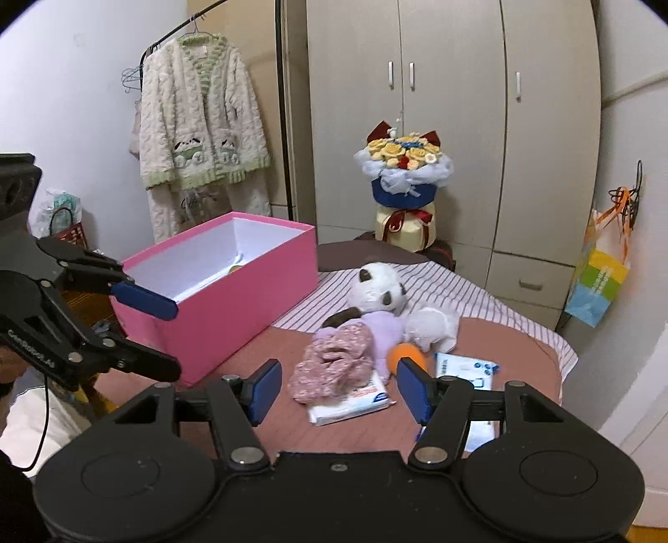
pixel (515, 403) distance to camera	7.3 centimeters
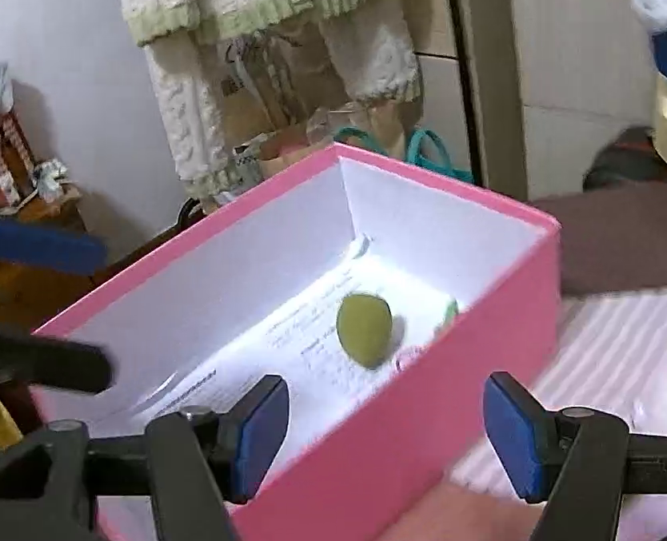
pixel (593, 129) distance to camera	99.1 centimeters
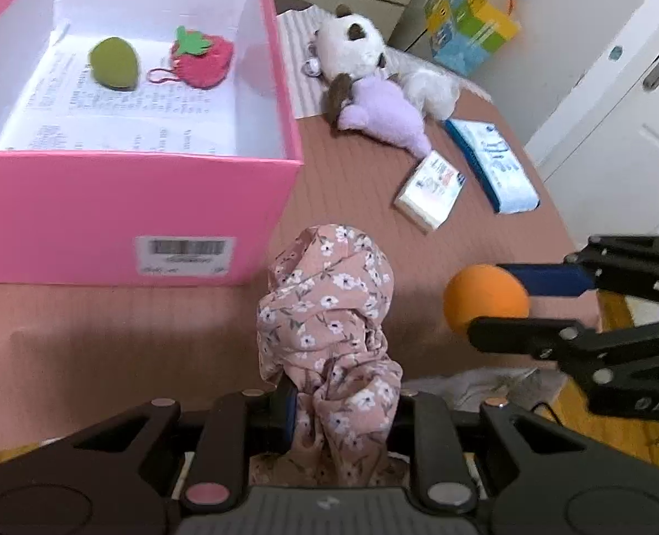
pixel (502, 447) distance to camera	7.3 centimeters
